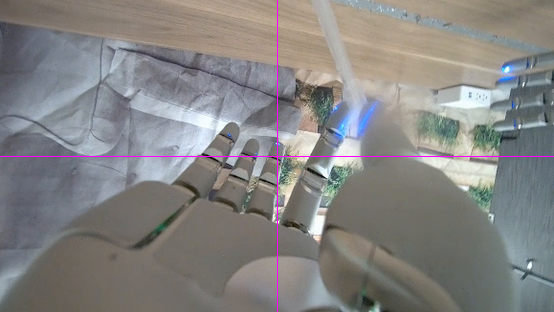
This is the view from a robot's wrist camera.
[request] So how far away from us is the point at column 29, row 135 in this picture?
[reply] ~41.5 centimeters
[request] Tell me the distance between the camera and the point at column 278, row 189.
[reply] ~54.4 centimeters
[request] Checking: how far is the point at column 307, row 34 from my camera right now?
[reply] ~40.1 centimeters
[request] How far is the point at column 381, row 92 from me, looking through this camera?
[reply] ~65.7 centimeters
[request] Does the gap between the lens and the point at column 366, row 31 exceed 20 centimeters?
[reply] Yes
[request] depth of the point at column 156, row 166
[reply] ~47.8 centimeters
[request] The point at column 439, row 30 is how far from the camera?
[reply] ~37.3 centimeters
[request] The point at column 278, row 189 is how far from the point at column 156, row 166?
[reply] ~29.2 centimeters
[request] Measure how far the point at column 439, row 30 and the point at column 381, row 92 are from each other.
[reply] ~28.8 centimeters
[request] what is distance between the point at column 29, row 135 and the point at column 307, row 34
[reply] ~57.1 centimeters
